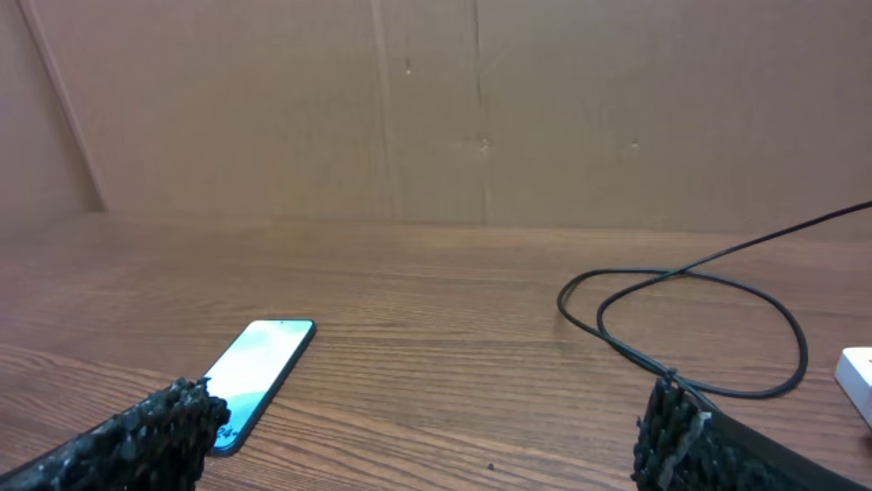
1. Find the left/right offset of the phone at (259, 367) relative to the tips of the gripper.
158 mm to the left
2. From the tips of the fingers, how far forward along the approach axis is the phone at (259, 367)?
244 mm
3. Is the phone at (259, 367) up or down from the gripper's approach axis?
down
